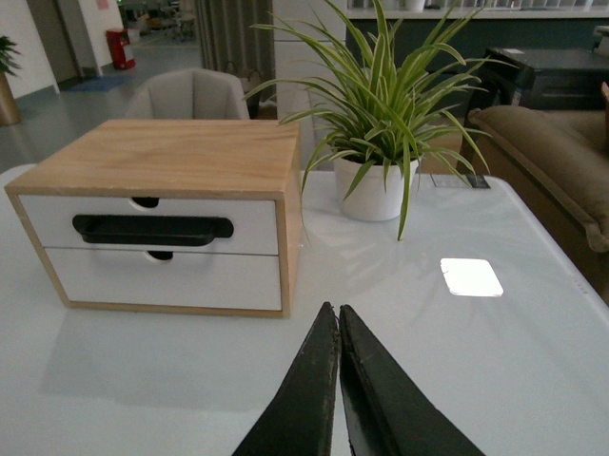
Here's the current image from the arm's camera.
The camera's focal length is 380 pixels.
Operator: Is it the case that the surface at (545, 127) lies farther from the camera than the surface at (573, 311)?
Robot: Yes.
Operator: For this image, determine the depth of the brown sofa.
Robot: About 120.9 centimetres from the camera.
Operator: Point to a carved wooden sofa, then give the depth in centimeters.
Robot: I don't see a carved wooden sofa.
Operator: How far away does the surface at (385, 54) sit from the point where this was shot?
Robot: Roughly 61.4 centimetres.
